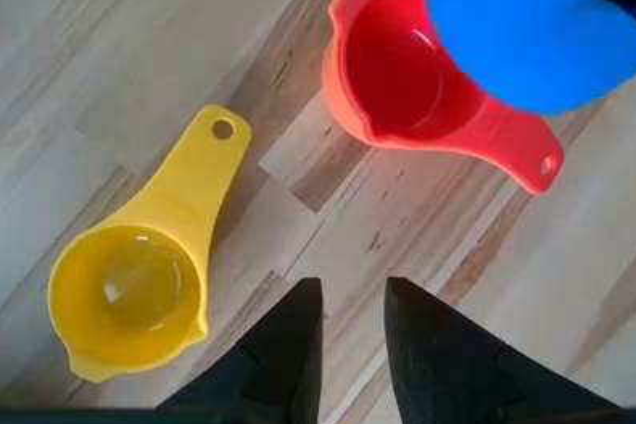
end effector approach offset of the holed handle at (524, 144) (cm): 16.6
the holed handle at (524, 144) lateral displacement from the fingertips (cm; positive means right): +9.8
